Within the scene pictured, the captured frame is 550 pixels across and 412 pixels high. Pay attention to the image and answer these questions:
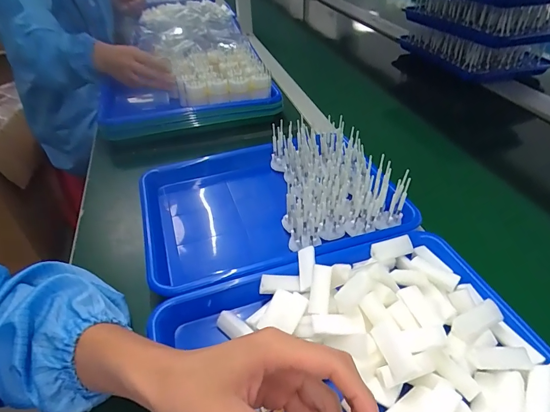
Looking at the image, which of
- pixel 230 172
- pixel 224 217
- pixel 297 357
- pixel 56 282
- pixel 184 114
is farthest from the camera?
pixel 184 114

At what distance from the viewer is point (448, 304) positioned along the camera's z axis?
342 mm

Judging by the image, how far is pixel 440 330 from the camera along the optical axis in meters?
0.30

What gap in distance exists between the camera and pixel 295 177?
52.7 centimetres

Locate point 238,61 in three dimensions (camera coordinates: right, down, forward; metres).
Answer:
(-0.078, -0.311, 0.789)

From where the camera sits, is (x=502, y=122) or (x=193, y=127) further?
(x=502, y=122)

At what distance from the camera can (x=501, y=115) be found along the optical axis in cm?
98.8

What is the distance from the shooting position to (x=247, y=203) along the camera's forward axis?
53.5cm

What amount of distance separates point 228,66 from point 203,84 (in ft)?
0.25

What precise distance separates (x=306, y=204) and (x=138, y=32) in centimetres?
107.0

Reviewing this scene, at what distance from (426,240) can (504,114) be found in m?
0.77

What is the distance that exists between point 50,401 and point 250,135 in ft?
1.68

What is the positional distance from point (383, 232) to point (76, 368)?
0.34 meters

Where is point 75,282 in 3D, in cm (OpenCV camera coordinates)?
(-18.0, 6.9, 33.1)

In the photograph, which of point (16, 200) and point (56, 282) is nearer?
point (56, 282)

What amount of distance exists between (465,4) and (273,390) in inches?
37.89

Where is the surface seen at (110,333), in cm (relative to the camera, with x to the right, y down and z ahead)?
(-13.2, 10.2, 29.4)

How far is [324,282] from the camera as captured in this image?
0.35m

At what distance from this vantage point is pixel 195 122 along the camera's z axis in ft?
2.20

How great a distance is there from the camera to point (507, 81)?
91.5 centimetres

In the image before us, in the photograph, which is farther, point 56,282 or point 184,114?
point 184,114

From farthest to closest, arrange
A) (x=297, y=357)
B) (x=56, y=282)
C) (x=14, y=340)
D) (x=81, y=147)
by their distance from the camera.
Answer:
(x=81, y=147), (x=56, y=282), (x=14, y=340), (x=297, y=357)

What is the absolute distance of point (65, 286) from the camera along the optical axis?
1.075ft
